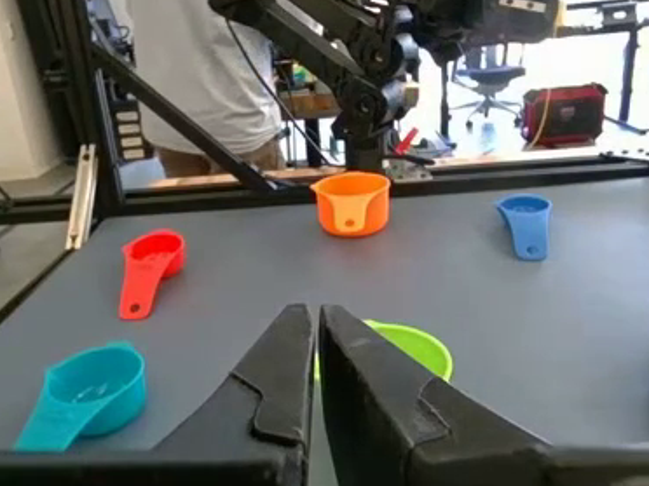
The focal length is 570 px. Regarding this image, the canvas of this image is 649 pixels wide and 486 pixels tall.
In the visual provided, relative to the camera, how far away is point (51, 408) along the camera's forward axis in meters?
0.347

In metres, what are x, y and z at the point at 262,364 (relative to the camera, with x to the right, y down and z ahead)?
(-0.009, 0.017, 0.078)

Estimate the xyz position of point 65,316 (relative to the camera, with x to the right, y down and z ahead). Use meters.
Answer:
(-0.245, 0.069, 0.514)

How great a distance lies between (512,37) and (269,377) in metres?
0.590

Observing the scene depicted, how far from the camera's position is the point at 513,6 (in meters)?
0.579

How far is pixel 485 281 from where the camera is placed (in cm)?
56.1

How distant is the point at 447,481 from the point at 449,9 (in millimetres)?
614

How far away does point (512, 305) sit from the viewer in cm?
51.6

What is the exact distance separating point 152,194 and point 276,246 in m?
0.254

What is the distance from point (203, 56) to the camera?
2.822 feet

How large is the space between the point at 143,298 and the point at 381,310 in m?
0.220

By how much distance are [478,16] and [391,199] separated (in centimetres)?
28.4

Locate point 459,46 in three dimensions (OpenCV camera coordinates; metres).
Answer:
(0.145, -0.214, 0.629)

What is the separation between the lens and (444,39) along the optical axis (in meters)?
0.639

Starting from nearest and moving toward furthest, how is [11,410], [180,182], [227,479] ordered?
[227,479] → [11,410] → [180,182]

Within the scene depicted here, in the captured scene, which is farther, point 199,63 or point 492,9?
point 199,63

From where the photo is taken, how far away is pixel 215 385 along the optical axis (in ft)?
1.357

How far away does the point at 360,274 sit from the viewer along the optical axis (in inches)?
23.00

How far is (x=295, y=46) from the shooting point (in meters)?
0.737

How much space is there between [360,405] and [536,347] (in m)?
0.412

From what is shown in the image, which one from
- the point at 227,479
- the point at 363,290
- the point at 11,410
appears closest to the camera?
the point at 227,479

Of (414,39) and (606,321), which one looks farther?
(414,39)
